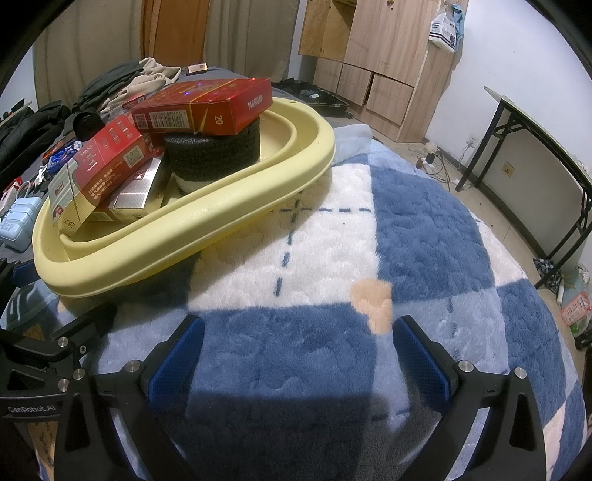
[request] How much distance separates the camera from point (115,195) (centimeters)?
[reply] 12.5
[request] How far is point (427,218) from where the picture was taken (centimeters)?
[reply] 14.4
[request] Please tell me the depth of point (430,271) as seen from the camera. I need it in centimeters.
[reply] 12.0
[request] Please tell me the depth of point (402,88) as seen from the camera. I need it in centimeters.
[reply] 111.6
